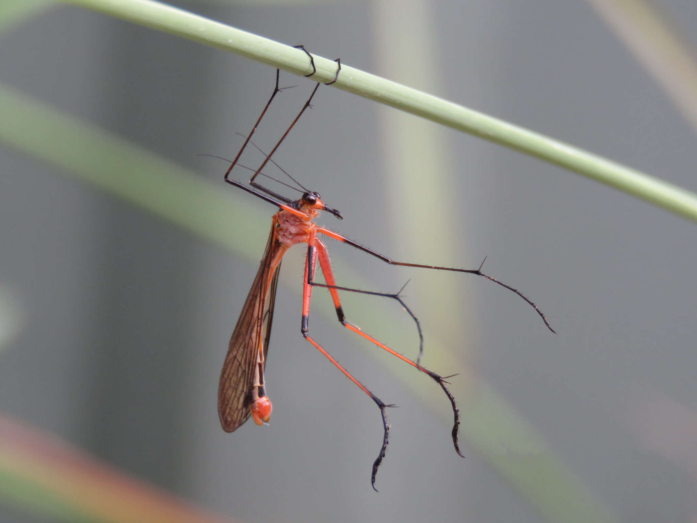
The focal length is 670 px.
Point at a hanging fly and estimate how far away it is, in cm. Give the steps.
Pixel: (263, 294)
Edges: (298, 46), (371, 482)
Span in pixels = sqrt((371 - 298)**2 + (482 - 46)**2) = 442 px
Actual span ~ 4.3 cm
Distance = focal length * actual span / span in pixels = 670 * 4.3 / 442 = 6.5 cm
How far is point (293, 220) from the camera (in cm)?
6.2
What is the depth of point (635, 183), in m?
0.045
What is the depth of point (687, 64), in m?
0.072
